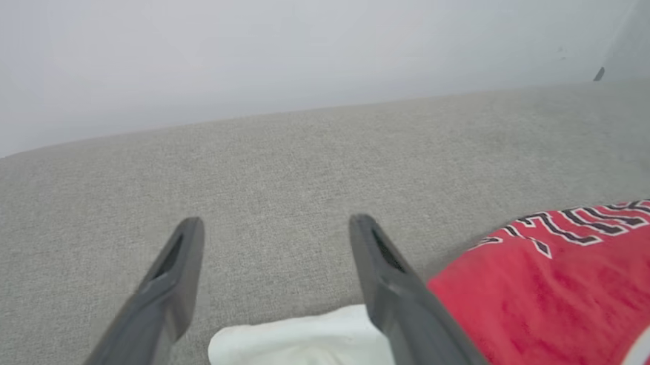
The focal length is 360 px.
Input: In the actual world, the surface at (422,13) is how far from the surface at (81,90)? Roughly is fine.
Output: The straight-line distance between the surface at (422,13) and the surface at (81,90) is 19 in.
Input: How far from the camera would you say the sleeve at (295,359) is? Roughly is fine.
Output: From the lens, the sleeve at (295,359) is about 8 in away.
Input: How far does the camera sit from the surface at (564,175)? Roughly is fine.
Output: From the viewpoint of this photo, the surface at (564,175) is 14 in away.
Input: Need depth of the surface at (135,232) from the camera. Roughly is fine.
Output: From where the picture was taken, the surface at (135,232) is about 11 in away.
Input: Distance of the surface at (30,12) from the lens? Roughly is fine.
Output: The surface at (30,12) lies at roughly 14 in from the camera.
